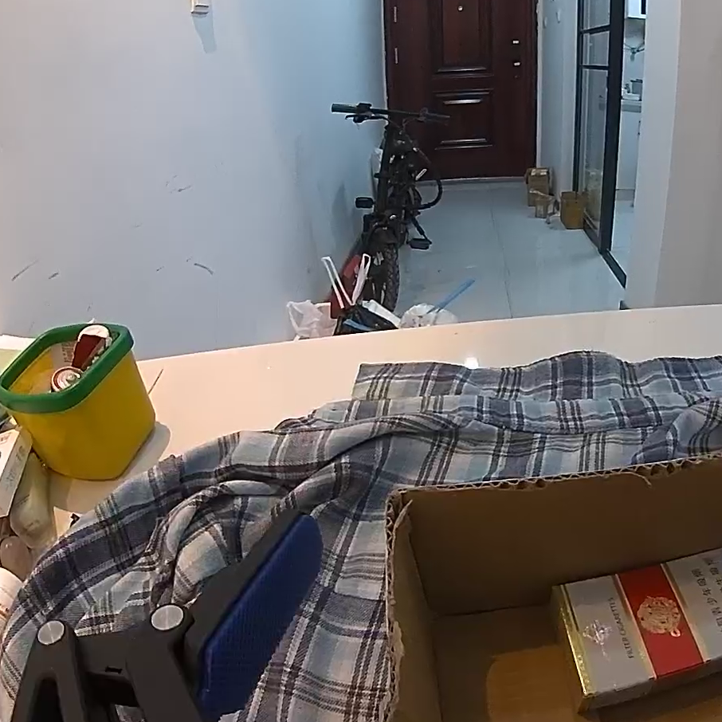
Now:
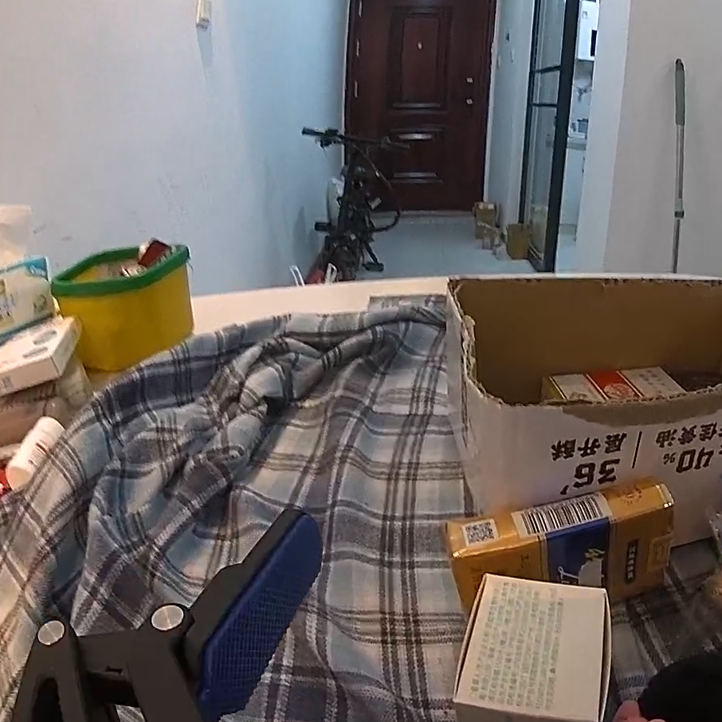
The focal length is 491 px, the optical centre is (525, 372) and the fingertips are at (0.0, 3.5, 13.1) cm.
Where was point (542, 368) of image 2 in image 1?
[550, 576]
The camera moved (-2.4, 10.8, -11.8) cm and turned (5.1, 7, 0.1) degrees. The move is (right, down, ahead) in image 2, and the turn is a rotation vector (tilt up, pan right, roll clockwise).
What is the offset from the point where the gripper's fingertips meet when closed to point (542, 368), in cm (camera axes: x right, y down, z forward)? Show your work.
Match in image 1: (550, 576)
Lens distortion: small
Corrected for the turn = (550, 576) rotated by (-5.1, -7, -0.1) degrees = (490, 630)
Shift in y = 630 - 368 = 262 px
Pixels from centre = 630 - 372 = 258 px
Depth = (focal length × move down - pixels from centre × move ahead) / shift = (491 × 10.8 - 258 × (-11.8)) / 262 = (5302.8 - (-3044.4)) / 262 = 8347.2 / 262 = 31.9 cm
Right of the camera = (x - centre x) × depth / focal length = (542 - 525) × 31.9 / 491 = 1.1 cm
Down from the camera = (y - centre y) × depth / focal length = (368 - 372) × 31.9 / 491 = -0.3 cm
From the fingertips = (right, down, depth) - fingertips = (1.1, -0.3, 31.9) - (0.0, 3.5, 13.1) = (1.1, -3.8, 18.8) cm
Would closing now pinch that exact spot? no
